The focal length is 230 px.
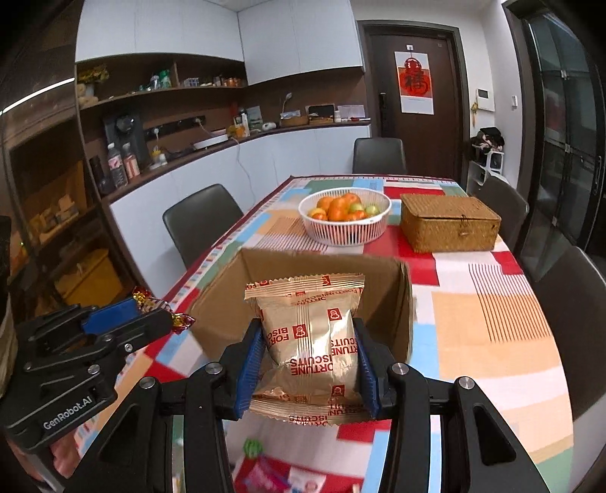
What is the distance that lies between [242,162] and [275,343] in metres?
1.714

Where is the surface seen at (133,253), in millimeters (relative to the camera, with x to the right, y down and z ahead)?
(-779, -32, 845)

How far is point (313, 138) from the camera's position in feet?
5.924

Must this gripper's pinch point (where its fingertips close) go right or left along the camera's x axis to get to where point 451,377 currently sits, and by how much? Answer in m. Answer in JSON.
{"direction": "right", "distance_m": 0.209}

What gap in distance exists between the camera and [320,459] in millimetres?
205

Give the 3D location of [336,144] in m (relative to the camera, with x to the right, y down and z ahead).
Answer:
(0.252, -0.978, 1.780)

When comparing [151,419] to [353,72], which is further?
[353,72]

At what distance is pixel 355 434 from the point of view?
0.749 ft

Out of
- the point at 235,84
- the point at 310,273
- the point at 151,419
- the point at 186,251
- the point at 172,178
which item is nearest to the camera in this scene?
the point at 151,419

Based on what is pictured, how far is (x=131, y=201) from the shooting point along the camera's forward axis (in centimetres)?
79.6

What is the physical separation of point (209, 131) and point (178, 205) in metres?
1.234

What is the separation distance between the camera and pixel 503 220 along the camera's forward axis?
54.7cm

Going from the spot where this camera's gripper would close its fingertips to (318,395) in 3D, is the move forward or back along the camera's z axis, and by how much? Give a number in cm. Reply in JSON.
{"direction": "back", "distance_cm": 4.5}

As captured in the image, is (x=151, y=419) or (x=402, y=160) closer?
(x=151, y=419)

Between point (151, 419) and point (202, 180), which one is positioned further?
point (202, 180)

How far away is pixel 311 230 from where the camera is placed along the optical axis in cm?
59.6

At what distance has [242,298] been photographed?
340 millimetres

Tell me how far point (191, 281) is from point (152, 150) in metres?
1.274

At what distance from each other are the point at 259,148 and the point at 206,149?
0.608 m

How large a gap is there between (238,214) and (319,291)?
1.030 meters

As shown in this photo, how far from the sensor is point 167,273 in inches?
41.23

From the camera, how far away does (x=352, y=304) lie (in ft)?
0.353

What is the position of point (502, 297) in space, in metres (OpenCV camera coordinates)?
(0.402, 0.074, 0.349)

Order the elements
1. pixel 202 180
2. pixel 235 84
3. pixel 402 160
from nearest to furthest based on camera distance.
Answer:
pixel 202 180
pixel 402 160
pixel 235 84

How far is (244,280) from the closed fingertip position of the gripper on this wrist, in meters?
0.235

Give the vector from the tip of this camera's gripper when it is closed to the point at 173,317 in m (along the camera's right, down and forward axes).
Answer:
(-0.092, 0.002, 0.009)

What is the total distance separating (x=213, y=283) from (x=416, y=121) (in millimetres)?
2394
